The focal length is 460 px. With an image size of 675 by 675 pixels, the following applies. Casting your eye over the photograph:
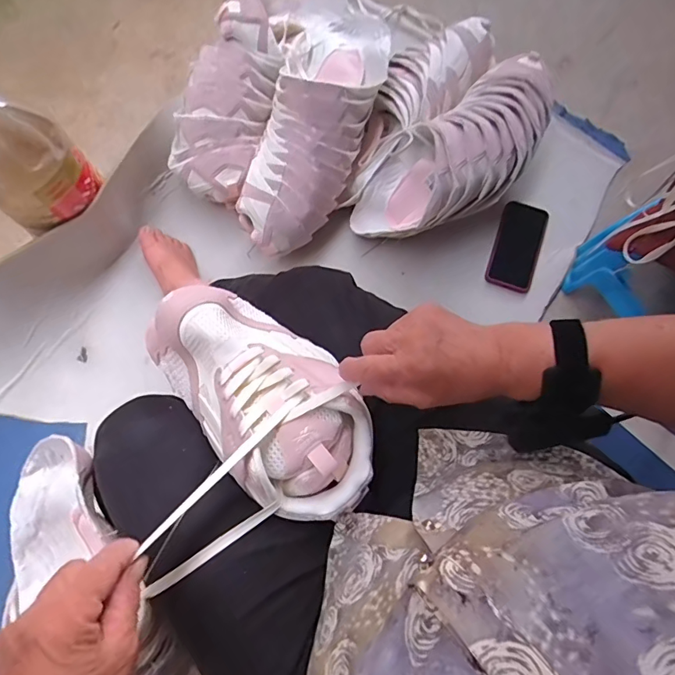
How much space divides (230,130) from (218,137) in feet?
0.071

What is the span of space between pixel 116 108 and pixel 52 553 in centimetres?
81.1

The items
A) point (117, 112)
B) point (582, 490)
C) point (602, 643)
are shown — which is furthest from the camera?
point (117, 112)

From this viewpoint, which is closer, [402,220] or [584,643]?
[584,643]

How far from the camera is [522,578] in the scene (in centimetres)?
20.4

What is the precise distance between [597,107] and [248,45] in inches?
31.04

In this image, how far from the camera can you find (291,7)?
86.5cm

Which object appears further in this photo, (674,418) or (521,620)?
(674,418)

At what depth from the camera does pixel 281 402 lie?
375 millimetres

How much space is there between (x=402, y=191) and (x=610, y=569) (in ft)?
2.249

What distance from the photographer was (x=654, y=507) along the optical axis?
0.700 ft

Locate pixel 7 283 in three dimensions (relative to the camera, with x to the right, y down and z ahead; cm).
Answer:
(-52.4, -8.6, 73.5)

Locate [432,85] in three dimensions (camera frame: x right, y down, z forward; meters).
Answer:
(0.162, -0.429, 0.787)

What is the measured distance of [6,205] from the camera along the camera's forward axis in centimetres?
65.6

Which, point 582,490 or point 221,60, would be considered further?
point 221,60

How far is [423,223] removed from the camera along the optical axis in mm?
746

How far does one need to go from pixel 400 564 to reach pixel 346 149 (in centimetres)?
64.6

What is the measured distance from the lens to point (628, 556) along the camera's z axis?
19.9 cm

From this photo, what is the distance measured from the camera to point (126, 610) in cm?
28.6

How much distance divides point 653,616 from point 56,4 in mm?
1385

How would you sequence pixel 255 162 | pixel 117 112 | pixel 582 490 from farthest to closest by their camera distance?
pixel 117 112, pixel 255 162, pixel 582 490

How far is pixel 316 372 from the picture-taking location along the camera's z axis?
39.3 centimetres

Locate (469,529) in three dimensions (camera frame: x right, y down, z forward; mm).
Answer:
(69, 101, 243)
